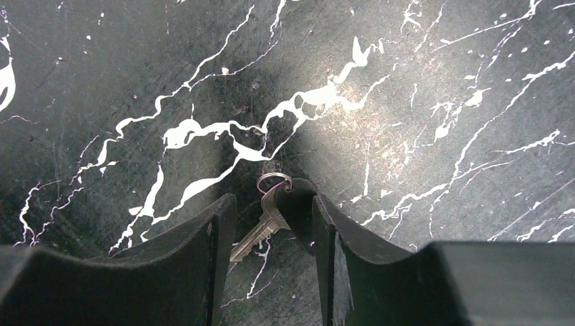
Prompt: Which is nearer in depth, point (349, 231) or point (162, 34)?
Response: point (349, 231)

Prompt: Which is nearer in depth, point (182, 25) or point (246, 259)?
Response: point (182, 25)

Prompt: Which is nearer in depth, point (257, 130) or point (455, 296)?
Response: point (455, 296)

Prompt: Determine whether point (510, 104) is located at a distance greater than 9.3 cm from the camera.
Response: yes

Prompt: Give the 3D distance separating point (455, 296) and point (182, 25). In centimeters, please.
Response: 14.8

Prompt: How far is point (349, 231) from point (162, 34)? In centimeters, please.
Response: 12.2

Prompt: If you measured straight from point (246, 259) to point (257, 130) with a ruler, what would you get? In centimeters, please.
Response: 7.2

